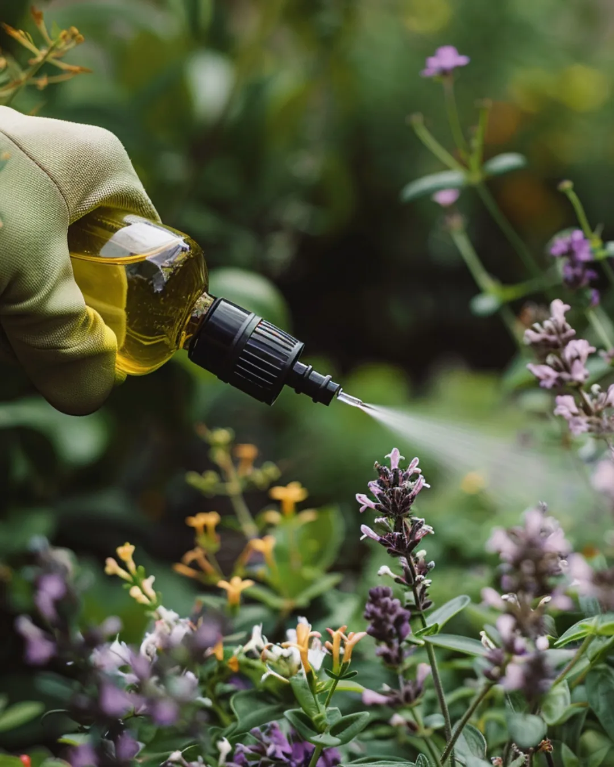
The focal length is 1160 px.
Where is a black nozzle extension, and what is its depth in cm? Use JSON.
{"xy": [256, 355], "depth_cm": 39.3}
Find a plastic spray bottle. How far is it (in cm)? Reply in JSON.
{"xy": [181, 309], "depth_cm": 40.9}
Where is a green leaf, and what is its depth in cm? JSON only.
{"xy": [251, 294], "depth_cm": 56.1}
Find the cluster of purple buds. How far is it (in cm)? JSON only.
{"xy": [388, 624], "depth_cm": 34.7}
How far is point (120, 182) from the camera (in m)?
0.399
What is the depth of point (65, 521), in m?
0.585
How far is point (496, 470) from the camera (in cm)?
57.6
